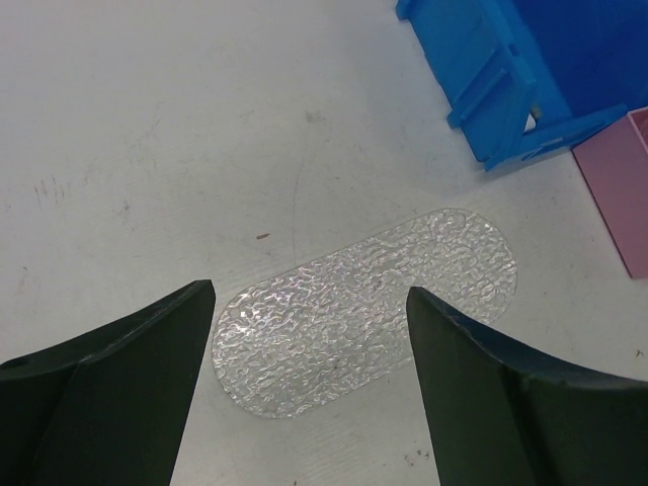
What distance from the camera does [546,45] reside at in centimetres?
41.2

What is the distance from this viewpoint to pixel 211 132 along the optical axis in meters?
0.375

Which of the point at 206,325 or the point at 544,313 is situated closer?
the point at 206,325

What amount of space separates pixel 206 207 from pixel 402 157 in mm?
194

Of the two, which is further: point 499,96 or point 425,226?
point 425,226

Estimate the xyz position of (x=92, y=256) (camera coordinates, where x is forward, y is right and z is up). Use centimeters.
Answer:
(34.1, -19.8, -0.8)

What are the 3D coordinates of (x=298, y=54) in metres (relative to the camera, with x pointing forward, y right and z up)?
(0.402, -0.024, 0.197)

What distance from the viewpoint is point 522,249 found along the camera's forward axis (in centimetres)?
38.6

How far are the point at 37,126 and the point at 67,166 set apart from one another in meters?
0.049

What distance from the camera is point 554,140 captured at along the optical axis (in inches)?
13.96

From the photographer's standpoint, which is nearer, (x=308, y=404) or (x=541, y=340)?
(x=308, y=404)

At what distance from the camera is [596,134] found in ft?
1.232

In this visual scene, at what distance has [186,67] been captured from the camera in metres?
0.386

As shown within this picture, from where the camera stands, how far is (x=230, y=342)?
1.109ft

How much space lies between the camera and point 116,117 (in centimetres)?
36.8

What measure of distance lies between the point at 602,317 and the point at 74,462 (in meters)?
0.443

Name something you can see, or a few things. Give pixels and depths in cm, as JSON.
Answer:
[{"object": "tray", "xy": [365, 309], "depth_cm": 35.7}]

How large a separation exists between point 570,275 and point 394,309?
18.2cm
